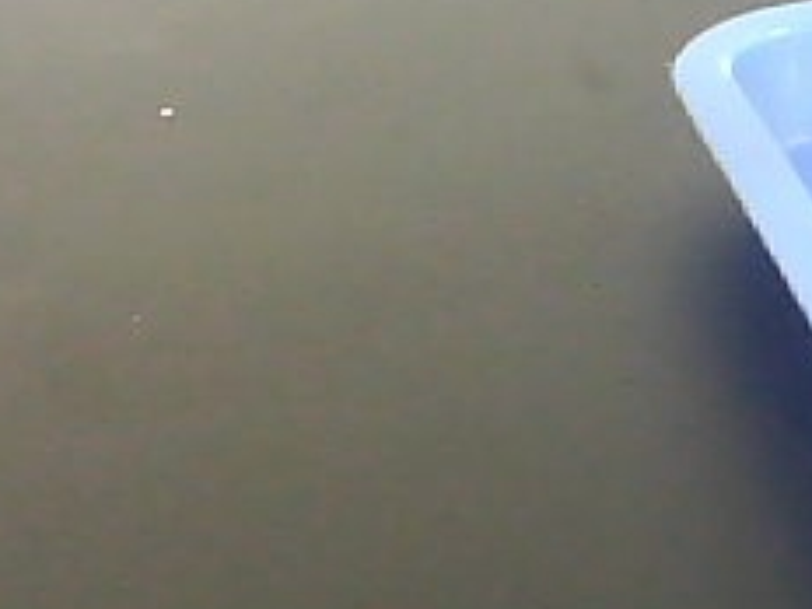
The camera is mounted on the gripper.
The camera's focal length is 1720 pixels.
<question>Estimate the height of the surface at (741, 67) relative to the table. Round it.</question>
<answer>Measured up from the table, the surface at (741, 67) is at 3 cm.</answer>
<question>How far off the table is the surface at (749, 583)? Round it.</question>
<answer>Measured up from the table, the surface at (749, 583) is at 0 cm.</answer>
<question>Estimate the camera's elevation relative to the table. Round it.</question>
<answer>The camera is 21 cm above the table.</answer>
